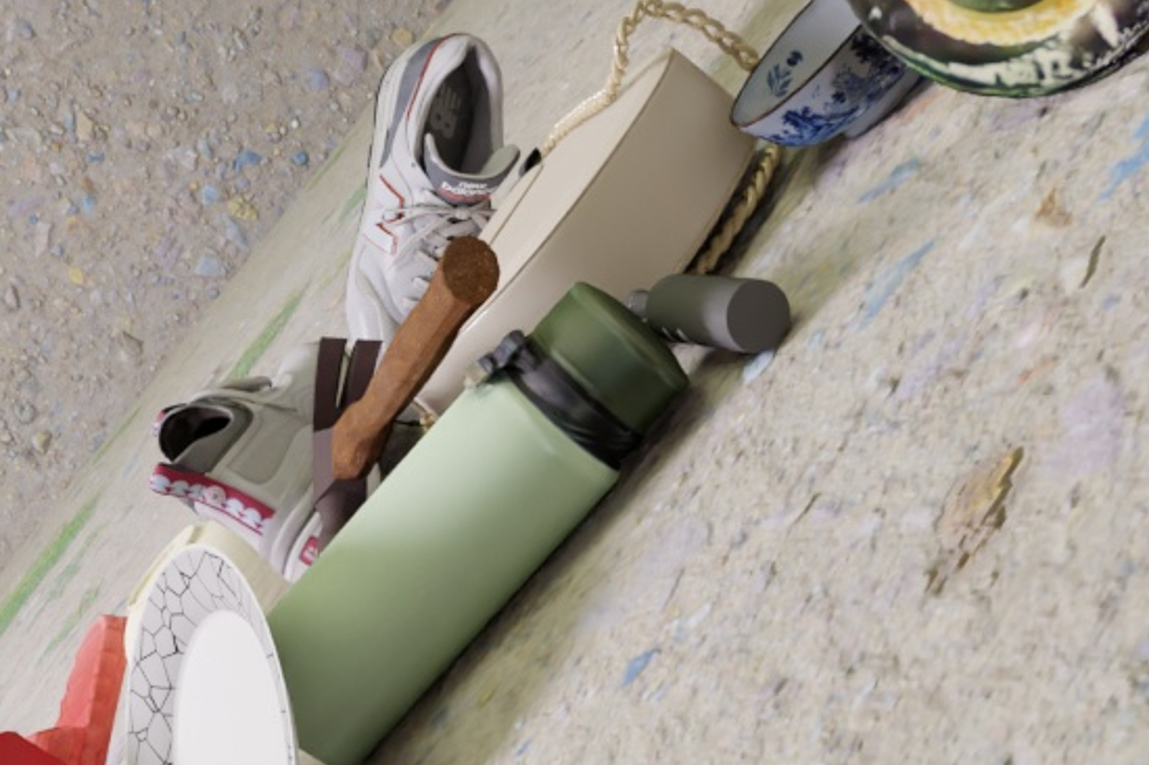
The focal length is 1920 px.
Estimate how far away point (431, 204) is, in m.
1.078
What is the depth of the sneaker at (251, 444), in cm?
115.7
